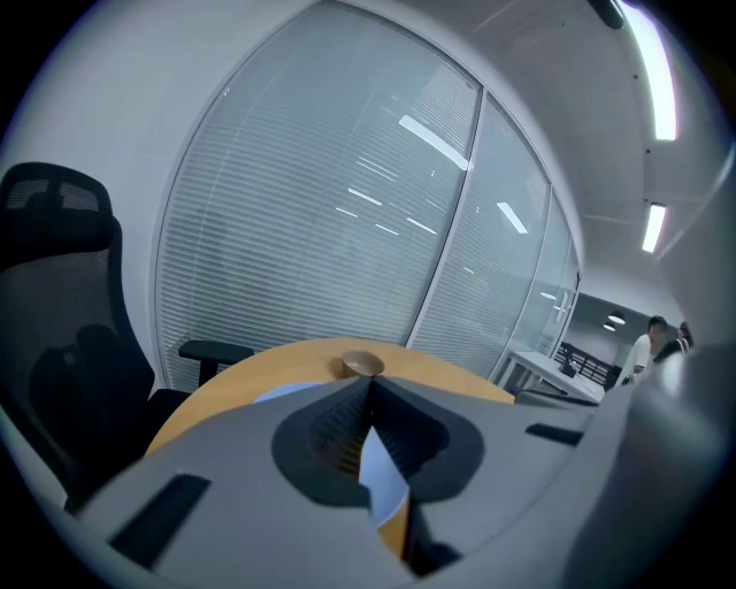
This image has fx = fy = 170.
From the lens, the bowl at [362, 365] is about 46 centimeters away.
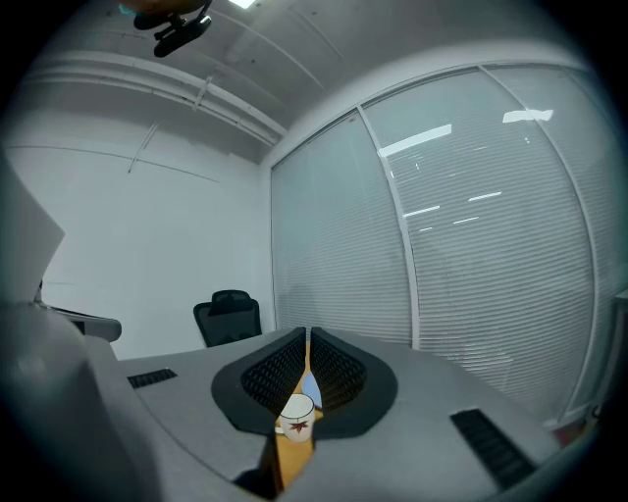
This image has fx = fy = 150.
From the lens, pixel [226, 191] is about 138 centimeters away.
